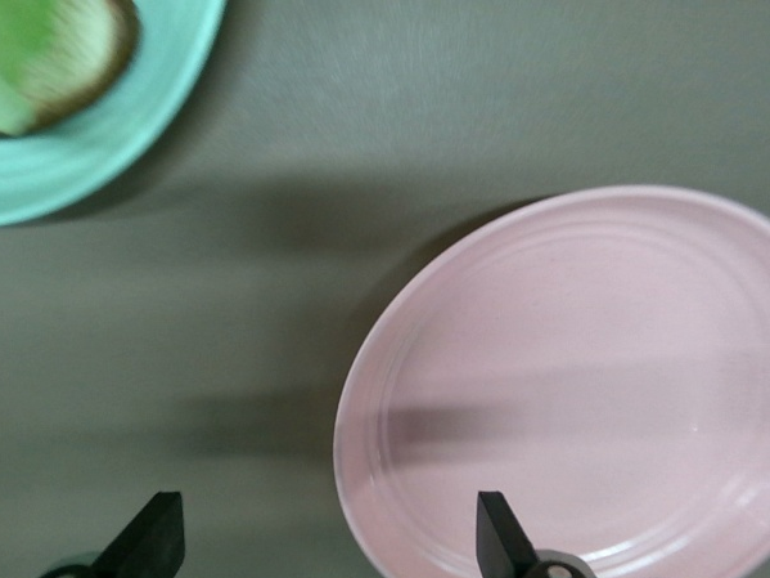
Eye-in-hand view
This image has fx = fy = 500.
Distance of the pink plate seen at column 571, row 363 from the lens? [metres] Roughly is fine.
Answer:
0.20
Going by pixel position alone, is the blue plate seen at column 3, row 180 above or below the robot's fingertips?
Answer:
above
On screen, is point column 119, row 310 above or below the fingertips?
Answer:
above
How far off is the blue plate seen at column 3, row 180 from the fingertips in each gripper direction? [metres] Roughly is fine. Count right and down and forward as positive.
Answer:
[-0.11, -0.11, 0.01]
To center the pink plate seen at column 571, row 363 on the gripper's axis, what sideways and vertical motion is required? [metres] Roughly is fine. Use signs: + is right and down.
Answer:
[0.09, -0.04]
